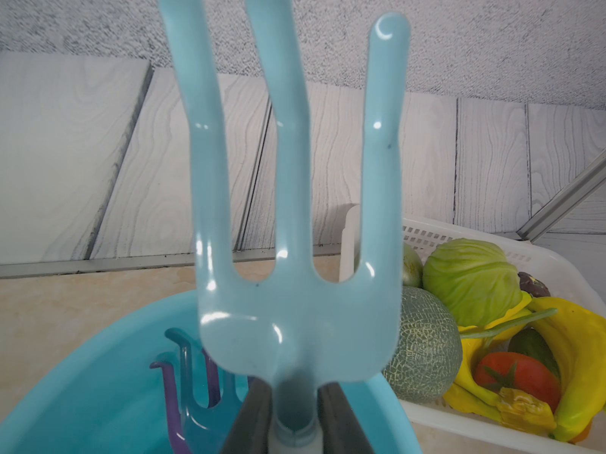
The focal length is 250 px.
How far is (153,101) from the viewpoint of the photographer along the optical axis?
0.263 meters

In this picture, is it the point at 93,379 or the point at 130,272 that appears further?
the point at 130,272

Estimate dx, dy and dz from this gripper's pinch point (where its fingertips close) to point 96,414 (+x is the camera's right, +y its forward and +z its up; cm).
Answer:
(-12.3, 5.2, -5.5)

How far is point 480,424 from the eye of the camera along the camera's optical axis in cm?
22.9

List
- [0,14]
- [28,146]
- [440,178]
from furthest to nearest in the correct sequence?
1. [440,178]
2. [28,146]
3. [0,14]

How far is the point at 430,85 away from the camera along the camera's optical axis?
34.7 cm

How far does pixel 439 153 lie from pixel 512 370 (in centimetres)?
28.8

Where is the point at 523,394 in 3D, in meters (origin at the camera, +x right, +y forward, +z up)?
(0.218, 0.260, -0.156)

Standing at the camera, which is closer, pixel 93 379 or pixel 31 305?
pixel 93 379

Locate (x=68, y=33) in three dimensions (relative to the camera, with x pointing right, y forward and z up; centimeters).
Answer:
(-20.5, 21.5, 15.8)

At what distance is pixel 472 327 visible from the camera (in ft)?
1.119

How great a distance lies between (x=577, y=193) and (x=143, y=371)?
783 mm

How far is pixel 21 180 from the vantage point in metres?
0.269

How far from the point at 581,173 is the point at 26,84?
86.4 cm

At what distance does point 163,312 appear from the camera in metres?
0.159

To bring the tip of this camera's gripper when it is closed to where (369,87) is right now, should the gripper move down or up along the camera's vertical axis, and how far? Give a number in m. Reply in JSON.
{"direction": "up", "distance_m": 0.095}

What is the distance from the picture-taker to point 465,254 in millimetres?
308

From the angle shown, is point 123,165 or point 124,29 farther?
point 123,165

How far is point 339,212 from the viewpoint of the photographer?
439 mm

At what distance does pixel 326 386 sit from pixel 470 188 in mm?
528

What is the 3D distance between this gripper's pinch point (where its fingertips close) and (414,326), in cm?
20.5

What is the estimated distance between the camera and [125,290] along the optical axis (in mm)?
332

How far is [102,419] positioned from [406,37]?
24.1 cm

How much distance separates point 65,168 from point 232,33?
0.233 m

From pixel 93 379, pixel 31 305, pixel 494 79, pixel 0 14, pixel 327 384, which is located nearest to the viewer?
pixel 327 384

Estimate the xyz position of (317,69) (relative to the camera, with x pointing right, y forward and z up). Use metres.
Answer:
(0.015, 0.296, 0.166)

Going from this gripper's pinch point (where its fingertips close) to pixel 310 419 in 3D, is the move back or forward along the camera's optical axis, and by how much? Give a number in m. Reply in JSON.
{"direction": "back", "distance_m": 0.025}
